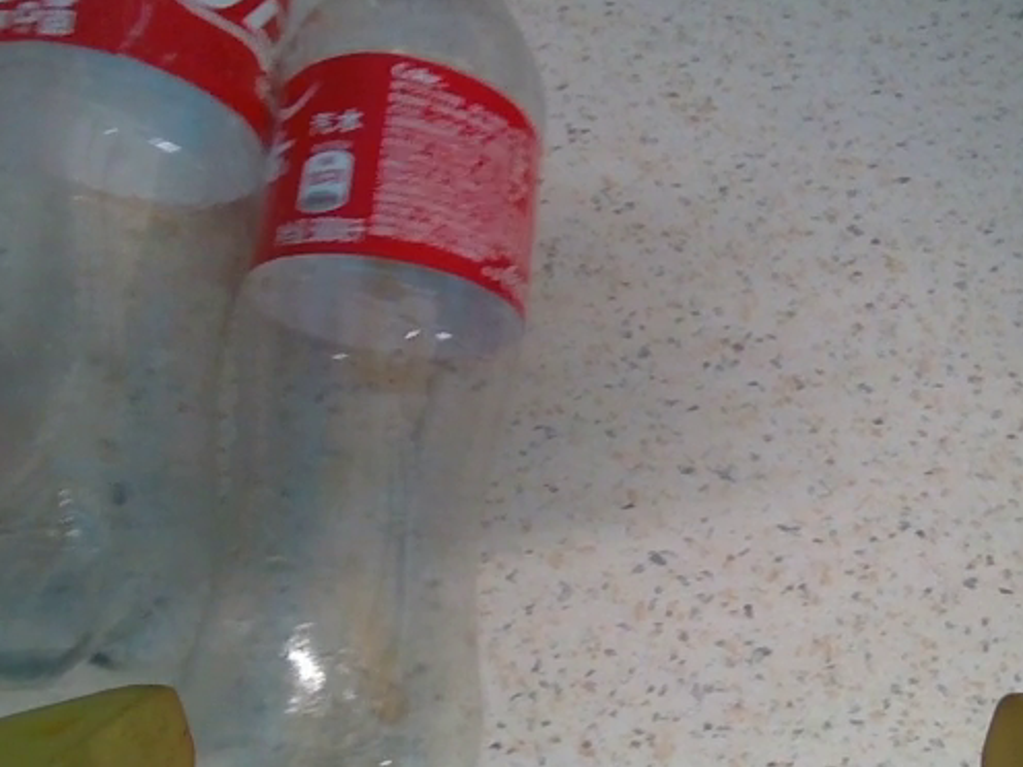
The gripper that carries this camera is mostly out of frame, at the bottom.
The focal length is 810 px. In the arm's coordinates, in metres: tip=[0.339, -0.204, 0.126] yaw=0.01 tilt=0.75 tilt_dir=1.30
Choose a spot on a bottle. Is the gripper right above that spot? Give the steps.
Bottle: pixel (333, 687)
Where the gripper would land: (475, 682)
Error right in the image ≈ -0.034 m
Error up in the image ≈ -0.002 m
Image right, in the arm's axes = (cos(yaw), sin(yaw)) = (cos(0.01), sin(0.01)) = (1.000, 0.010)
Image up, in the arm's axes = (-sin(yaw), cos(yaw)) = (-0.010, 1.000)
Move = error right × image right + error up × image up = -0.034 × (1.000, 0.010) + (-0.002) × (-0.010, 1.000) = (-0.034, -0.002) m
Goal = tip + move = (0.339, -0.204) + (-0.034, -0.002) = (0.305, -0.206) m
Distance to move = √((-0.034)² + (-0.002)²) = 0.034 m
Lined up (within 0.02 m)? 0.034 ≥ 0.02, so no
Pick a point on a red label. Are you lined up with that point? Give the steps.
Red label: pixel (405, 161)
Where the gripper would land: (475, 682)
Error right in the image ≈ -0.024 m
Error up in the image ≈ 0.102 m
Image right, in the arm's axes = (cos(yaw), sin(yaw)) = (cos(0.01), sin(0.01)) = (1.000, 0.010)
Image up, in the arm's axes = (-sin(yaw), cos(yaw)) = (-0.010, 1.000)
Move = error right × image right + error up × image up = -0.024 × (1.000, 0.010) + 0.102 × (-0.010, 1.000) = (-0.025, 0.102) m
Goal = tip + move = (0.339, -0.204) + (-0.025, 0.102) = (0.314, -0.102) m
Distance to move = √((-0.025)² + 0.102²) = 0.105 m
Lined up (within 0.02 m)? 0.105 ≥ 0.02, so no
